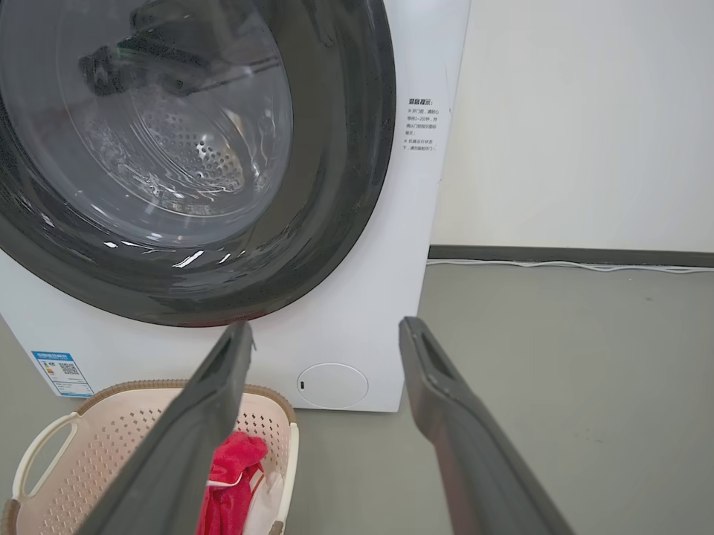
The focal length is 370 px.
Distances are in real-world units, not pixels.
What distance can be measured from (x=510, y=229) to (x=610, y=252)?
0.262 metres

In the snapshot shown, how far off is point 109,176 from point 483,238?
793 millimetres

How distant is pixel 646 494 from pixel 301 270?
21.97 inches

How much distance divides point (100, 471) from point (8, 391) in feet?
1.114

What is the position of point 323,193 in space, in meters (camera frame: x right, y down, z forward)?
(-0.032, -0.071, 0.351)

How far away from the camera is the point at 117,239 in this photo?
391 millimetres

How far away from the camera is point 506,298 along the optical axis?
0.859 m

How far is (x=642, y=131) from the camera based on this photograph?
77.2 centimetres

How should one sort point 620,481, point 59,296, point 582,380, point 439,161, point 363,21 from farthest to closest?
1. point 582,380
2. point 620,481
3. point 59,296
4. point 439,161
5. point 363,21

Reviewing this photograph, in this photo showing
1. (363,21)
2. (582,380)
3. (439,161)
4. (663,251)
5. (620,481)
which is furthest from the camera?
(663,251)

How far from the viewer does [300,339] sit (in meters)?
0.476

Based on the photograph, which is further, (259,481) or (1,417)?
(1,417)

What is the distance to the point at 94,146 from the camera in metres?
0.367

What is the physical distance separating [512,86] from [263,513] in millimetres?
815

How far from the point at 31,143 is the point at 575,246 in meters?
1.055

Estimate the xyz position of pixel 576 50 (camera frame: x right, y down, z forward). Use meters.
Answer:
(0.399, -0.397, 0.685)

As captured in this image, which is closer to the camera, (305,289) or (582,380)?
(305,289)

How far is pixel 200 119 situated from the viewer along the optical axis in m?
0.367

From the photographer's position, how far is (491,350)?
72.9 centimetres

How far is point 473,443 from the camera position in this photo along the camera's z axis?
0.069 m

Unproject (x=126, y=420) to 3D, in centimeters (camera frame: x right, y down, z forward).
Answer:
(-31.1, 20.8, 45.8)

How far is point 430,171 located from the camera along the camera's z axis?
36.2 cm

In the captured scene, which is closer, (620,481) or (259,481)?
(259,481)
